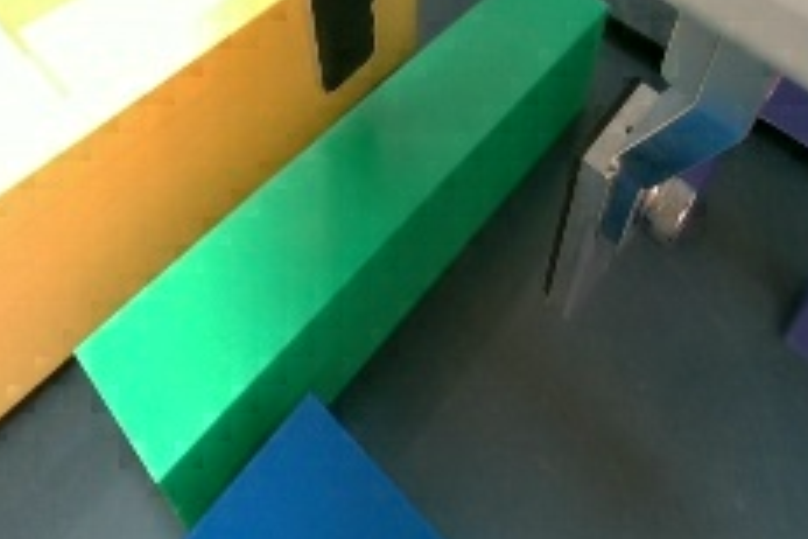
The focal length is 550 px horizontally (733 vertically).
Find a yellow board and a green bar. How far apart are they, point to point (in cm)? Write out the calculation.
Yellow board: pixel (148, 50), depth ≈ 15.8 cm
Green bar: pixel (295, 288), depth ≈ 14.1 cm
Difference across the image ≈ 7.0 cm
Depth difference = 15.8 − 14.1 = 1.7 cm
Total distance = √(difference across the image² + depth difference²) = √(7.0² + 1.7²) = 7.2 cm
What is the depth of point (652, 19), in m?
0.25
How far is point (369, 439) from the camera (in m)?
0.16
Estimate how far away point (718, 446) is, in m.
0.17
